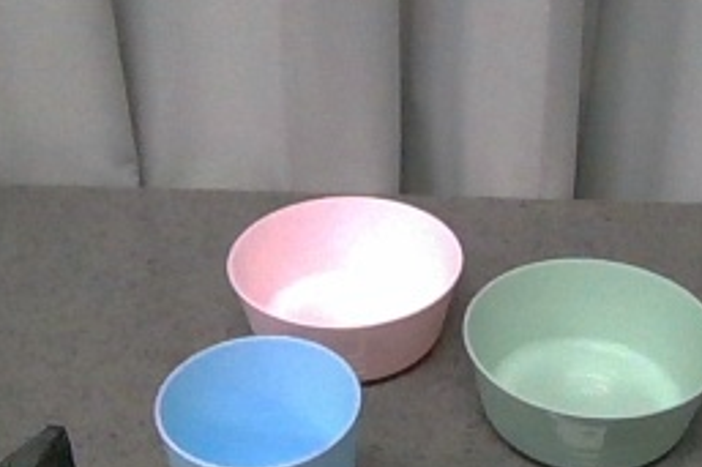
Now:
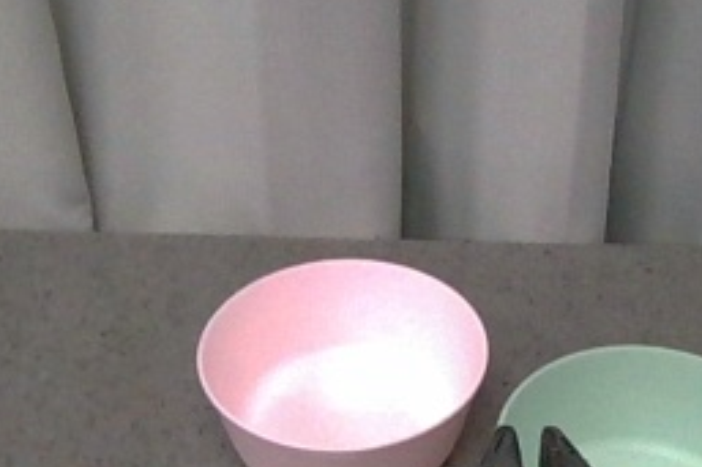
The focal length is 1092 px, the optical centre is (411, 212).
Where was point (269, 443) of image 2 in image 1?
[286, 323]
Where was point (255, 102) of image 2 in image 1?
[277, 74]
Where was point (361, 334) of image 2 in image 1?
[362, 258]
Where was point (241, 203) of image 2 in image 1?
[265, 162]
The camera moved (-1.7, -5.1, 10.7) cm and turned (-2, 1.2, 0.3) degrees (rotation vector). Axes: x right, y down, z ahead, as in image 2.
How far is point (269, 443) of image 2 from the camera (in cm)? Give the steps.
Same point in image 1: (286, 323)
Lens distortion: small
Corrected for the turn = (286, 323) rotated by (2, -1.2, -0.3) degrees = (264, 286)
Parallax in y = 286 − 443 = -157 px
Pixels from centre = 286 − 212 = 74 px
Depth = (focal length × move down − pixels from centre × move ahead) / parallax = (1092 × (-5.1) − 74 × 10.7) / (-157) = (-5569.2 − 791.8) / (-157) = -6361 / (-157) = 40.5 cm
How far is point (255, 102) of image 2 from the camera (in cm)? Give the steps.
Same point in image 1: (277, 74)
Lens distortion: small
Corrected for the turn = (277, 74) rotated by (2, -1.2, -0.3) degrees = (252, 35)
Parallax in y = 35 − 102 = -67 px
Pixels from centre = 35 − 212 = -177 px
Depth = (focal length × move down − pixels from centre × move ahead) / parallax = (1092 × (-5.1) − (-177) × 10.7) / (-67) = (-5569.2 − (-1893.9)) / (-67) = -3675.3 / (-67) = 54.9 cm
